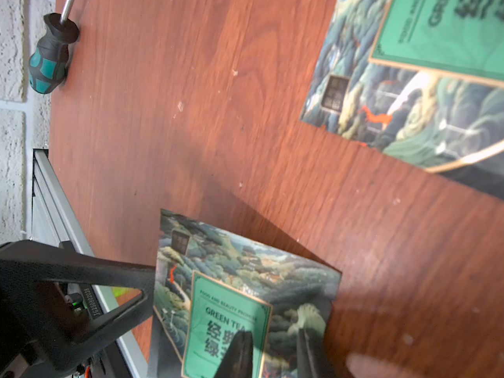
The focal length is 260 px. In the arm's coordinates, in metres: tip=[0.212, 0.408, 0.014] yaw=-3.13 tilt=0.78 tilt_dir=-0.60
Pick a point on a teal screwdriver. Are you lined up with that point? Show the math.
Teal screwdriver: pixel (48, 60)
Going straight down, the gripper lands at: (278, 347)
Offset right in the image ≈ -0.287 m
Offset up in the image ≈ 0.167 m
Image right, in the arm's axes = (cos(yaw), sin(yaw)) = (cos(-3.13), sin(-3.13)) = (-1.000, -0.012)
Image up, in the arm's axes = (-sin(yaw), cos(yaw)) = (0.012, -1.000)
Move = offset right × image right + offset up × image up = -0.287 × (-1.000, -0.012) + 0.167 × (0.012, -1.000) = (0.289, -0.164) m
New position = tip + move = (0.212, 0.408) + (0.289, -0.164) = (0.501, 0.244) m
Distance to move = √(0.289² + (-0.164)²) = 0.332 m
Lined up (within 0.02 m)? 0.332 ≥ 0.02, so no
